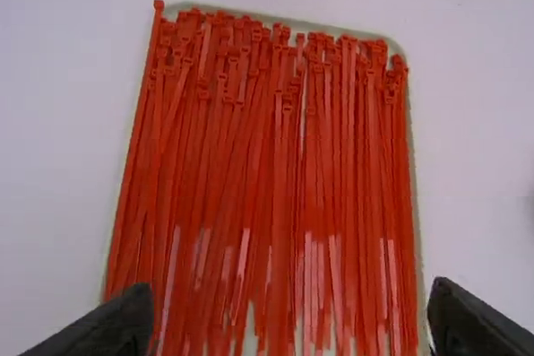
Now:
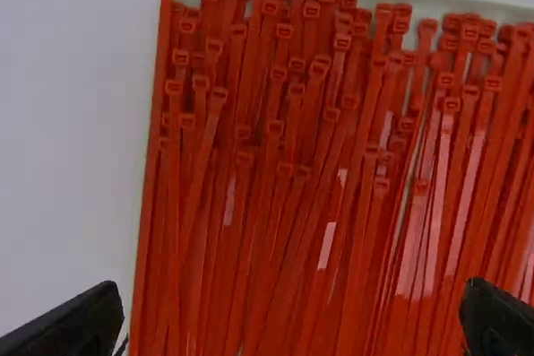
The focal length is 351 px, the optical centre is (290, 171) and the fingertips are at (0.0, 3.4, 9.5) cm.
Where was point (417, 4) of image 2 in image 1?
[293, 28]
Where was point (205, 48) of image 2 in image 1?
[180, 39]
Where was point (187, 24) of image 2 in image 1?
[170, 26]
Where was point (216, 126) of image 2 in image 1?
[185, 78]
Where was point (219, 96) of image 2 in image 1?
[188, 62]
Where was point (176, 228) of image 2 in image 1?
[159, 126]
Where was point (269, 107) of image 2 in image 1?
[218, 68]
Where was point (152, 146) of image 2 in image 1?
[144, 86]
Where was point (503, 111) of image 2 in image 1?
[345, 72]
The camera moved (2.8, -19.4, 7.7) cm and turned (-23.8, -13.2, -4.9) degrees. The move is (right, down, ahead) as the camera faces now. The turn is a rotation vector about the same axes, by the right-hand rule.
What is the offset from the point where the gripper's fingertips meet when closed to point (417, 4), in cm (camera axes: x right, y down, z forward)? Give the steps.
Same point in image 1: (293, 28)
Lens distortion: small
Corrected for the turn = (293, 28) rotated by (23.8, 13.2, 4.9) degrees = (417, -199)
Parallax in y = -199 − 4 = -203 px
Pixels from centre = -199 − 171 = -370 px
Depth = (focal length × move down − pixels from centre × move ahead) / parallax = (351 × (-19.4) − (-370) × 7.7) / (-203) = (-6809.4 − (-2849)) / (-203) = -3960.4 / (-203) = 19.5 cm
Right of the camera = (x − centre x) × depth / focal length = (417 − 290) × 19.5 / 351 = 7.1 cm
Down from the camera = (y − centre y) × depth / focal length = (4 − 171) × 19.5 / 351 = -9.3 cm
Offset = (right, down, depth) − fingertips = (7.1, -9.3, 19.5) − (0.0, 3.4, 9.5) = (7.1, -12.7, 10.0) cm
Is that point where the fingertips would close? no
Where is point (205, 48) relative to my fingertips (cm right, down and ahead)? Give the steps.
Same point in image 1: (180, 39)
Lens distortion: small
Corrected for the turn = (180, 39) rotated by (23.8, 13.2, 4.9) degrees = (267, -168)
Parallax in y = -168 − 48 = -216 px
Pixels from centre = -168 − 171 = -339 px
Depth = (focal length × move down − pixels from centre × move ahead) / parallax = (351 × (-19.4) − (-339) × 7.7) / (-216) = (-6809.4 − (-2610.3)) / (-216) = -4199.1 / (-216) = 19.4 cm
Right of the camera = (x − centre x) × depth / focal length = (205 − 290) × 19.4 / 351 = -4.7 cm
Down from the camera = (y − centre y) × depth / focal length = (48 − 171) × 19.4 / 351 = -6.8 cm
Offset = (right, down, depth) − fingertips = (-4.7, -6.8, 19.4) − (0.0, 3.4, 9.5) = (-4.7, -10.2, 9.9) cm
Is that point where the fingertips would close? no
